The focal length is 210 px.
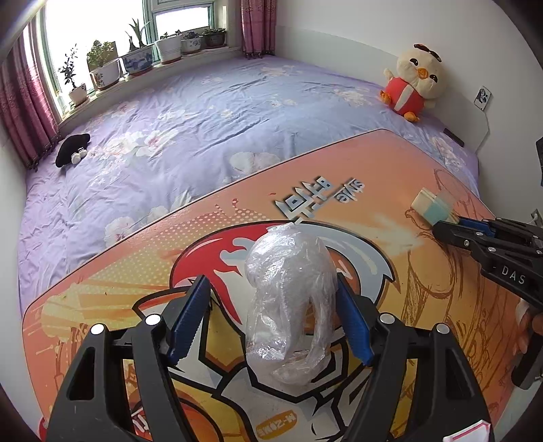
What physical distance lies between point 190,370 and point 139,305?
54mm

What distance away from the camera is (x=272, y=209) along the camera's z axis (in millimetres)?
164

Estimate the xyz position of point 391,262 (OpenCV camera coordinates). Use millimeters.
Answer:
(90, 29, 135)

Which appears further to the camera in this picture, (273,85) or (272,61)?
(272,61)

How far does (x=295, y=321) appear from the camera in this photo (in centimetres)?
8.4

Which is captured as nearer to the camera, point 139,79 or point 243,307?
point 243,307

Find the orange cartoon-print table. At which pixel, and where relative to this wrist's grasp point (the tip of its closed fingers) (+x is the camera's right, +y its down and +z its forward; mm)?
(424, 289), offset (117, 15, -10)

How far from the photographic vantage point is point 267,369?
0.083 meters

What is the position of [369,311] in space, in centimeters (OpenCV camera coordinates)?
(4.2, 3.7, 7.6)

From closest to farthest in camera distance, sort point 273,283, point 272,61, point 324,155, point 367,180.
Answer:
point 273,283, point 367,180, point 324,155, point 272,61

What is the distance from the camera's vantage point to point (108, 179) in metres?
0.562

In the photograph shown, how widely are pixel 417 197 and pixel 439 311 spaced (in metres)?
0.104

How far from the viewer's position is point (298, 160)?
20.8cm

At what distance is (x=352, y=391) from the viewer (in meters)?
0.083

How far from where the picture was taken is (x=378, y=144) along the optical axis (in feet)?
0.804

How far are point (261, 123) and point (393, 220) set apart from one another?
703 millimetres

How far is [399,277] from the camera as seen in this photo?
12.8cm

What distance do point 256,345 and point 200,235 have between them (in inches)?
3.55

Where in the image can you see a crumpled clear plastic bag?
(288, 306)
